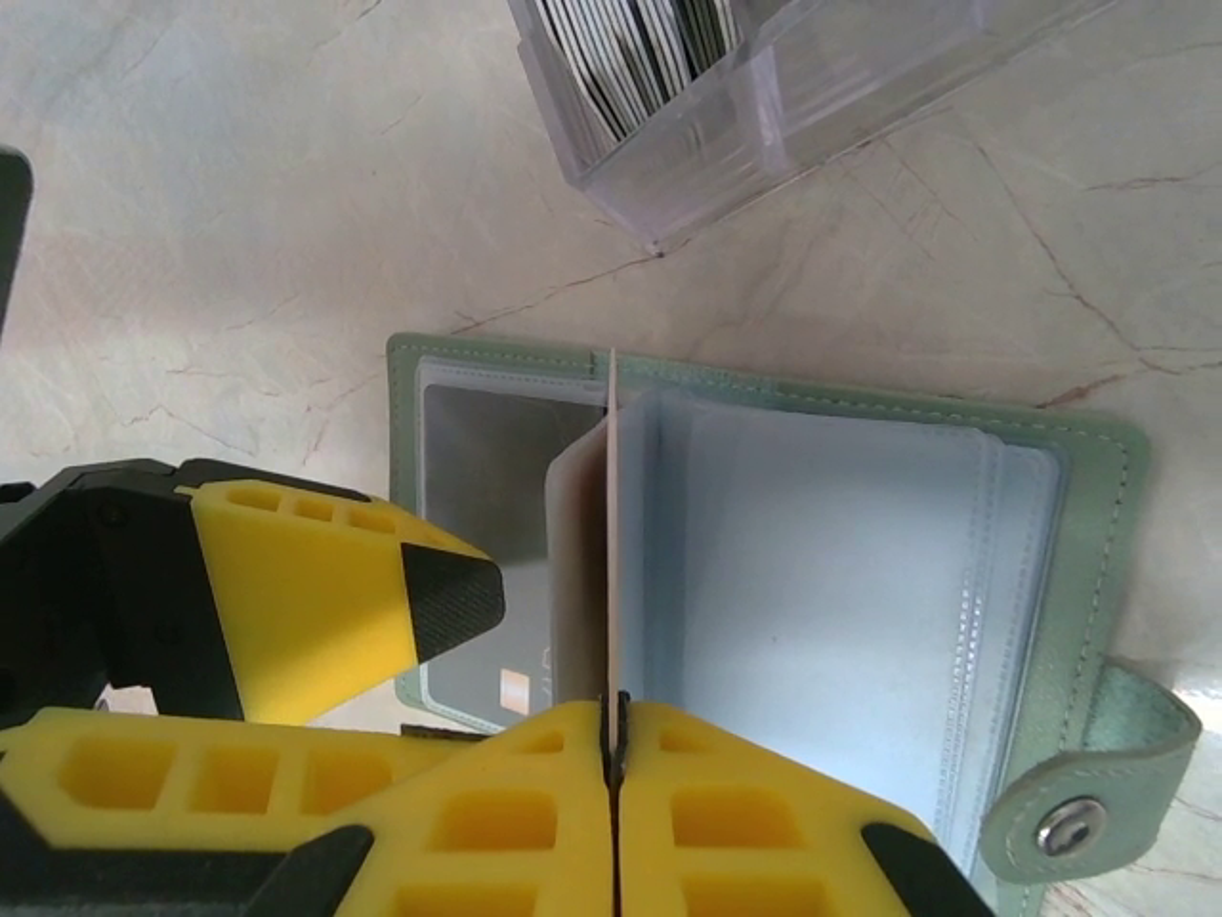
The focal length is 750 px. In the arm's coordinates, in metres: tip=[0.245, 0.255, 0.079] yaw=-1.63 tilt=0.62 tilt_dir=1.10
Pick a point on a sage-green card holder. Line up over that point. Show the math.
Sage-green card holder: pixel (871, 581)
Where the gripper would land: (801, 574)
Error right in the picture: about 0.014 m
Error up in the picture: about 0.001 m
Picture right, in the arm's axes = (cos(yaw), sin(yaw)) = (cos(-1.63), sin(-1.63)) = (-0.059, -0.998)
Picture up, in the arm's axes = (-sin(yaw), cos(yaw)) = (0.998, -0.059)
Move = error right * picture right + error up * picture up = 0.014 * (-0.059, -0.998) + 0.001 * (0.998, -0.059) = (0.000, -0.014) m
Goal = tip + move = (0.245, 0.255) + (0.000, -0.014) = (0.245, 0.241) m
Distance to move = sqrt(0.000^2 + (-0.014)^2) = 0.014 m
Lined up already (within 0.02 m)? 0.014 < 0.02, so yes
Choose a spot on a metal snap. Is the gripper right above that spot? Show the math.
Metal snap: pixel (1072, 830)
Where the gripper would land: (801, 574)
Error right in the picture: about 0.049 m
Error up in the picture: about -0.022 m
Picture right, in the arm's axes = (cos(yaw), sin(yaw)) = (cos(-1.63), sin(-1.63)) = (-0.059, -0.998)
Picture up, in the arm's axes = (-sin(yaw), cos(yaw)) = (0.998, -0.059)
Move = error right * picture right + error up * picture up = 0.049 * (-0.059, -0.998) + (-0.022) * (0.998, -0.059) = (-0.025, -0.048) m
Goal = tip + move = (0.245, 0.255) + (-0.025, -0.048) = (0.220, 0.207) m
Distance to move = sqrt((-0.025)^2 + (-0.048)^2) = 0.054 m
Lined up (within 0.02 m)? 0.054 >= 0.02, so no
